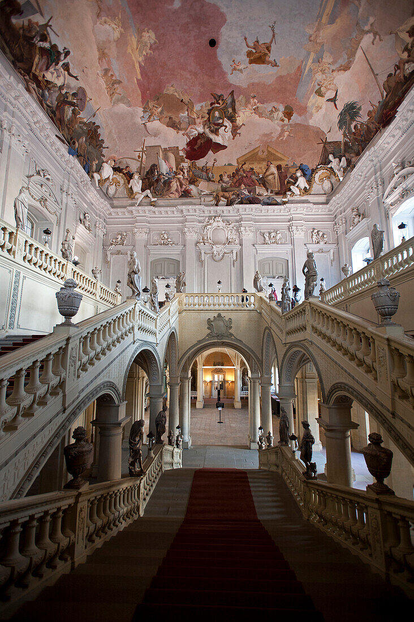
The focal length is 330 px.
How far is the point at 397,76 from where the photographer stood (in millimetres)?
13711

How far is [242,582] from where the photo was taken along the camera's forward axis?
3055mm

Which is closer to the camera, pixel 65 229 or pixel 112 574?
pixel 112 574

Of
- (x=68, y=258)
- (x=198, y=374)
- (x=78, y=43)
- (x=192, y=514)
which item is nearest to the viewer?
(x=192, y=514)

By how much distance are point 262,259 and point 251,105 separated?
31.2 ft

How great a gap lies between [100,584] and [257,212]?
2123 cm

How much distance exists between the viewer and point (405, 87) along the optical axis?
1333 cm

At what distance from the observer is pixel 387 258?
9.61 metres

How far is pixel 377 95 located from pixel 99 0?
43.8 ft

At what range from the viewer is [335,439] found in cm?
686

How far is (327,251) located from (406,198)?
24.2 feet

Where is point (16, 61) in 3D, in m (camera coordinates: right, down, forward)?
(-6.88, -9.01, 11.83)

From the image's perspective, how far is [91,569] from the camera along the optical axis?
3.36m

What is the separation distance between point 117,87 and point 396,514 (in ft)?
72.0

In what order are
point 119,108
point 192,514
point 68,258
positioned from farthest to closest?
point 119,108, point 68,258, point 192,514

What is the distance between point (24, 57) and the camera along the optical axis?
12133mm

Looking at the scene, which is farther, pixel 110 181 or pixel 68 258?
pixel 110 181

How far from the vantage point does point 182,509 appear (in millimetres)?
7766

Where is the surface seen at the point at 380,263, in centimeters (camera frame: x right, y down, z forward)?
(528, -144, 995)

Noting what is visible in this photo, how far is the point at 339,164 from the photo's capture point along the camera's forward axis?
778 inches

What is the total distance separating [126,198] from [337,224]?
13.9 metres

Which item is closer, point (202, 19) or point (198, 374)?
point (202, 19)

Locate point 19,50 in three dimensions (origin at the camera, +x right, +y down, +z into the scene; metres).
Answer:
(-6.78, -9.44, 11.83)
